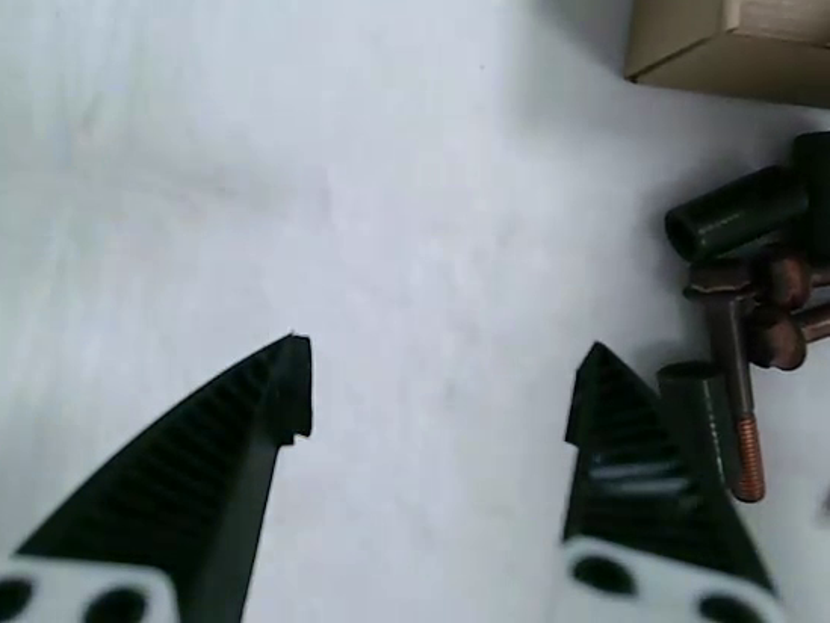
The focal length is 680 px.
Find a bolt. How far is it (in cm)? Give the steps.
Location: (777, 336)
Endpoints: (787, 312), (790, 369)
Apparent span = √((790 - 787)² + (369 - 312)²) = 57 px
Physical span ≈ 1.7 cm
Depth = focal length × physical span / apparent span = 680 × 1.7 / 57 = 20.3 cm
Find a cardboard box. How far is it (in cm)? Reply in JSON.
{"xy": [730, 21], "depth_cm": 16.0}
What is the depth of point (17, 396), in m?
0.206
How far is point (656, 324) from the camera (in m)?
0.212
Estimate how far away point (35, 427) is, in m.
0.207
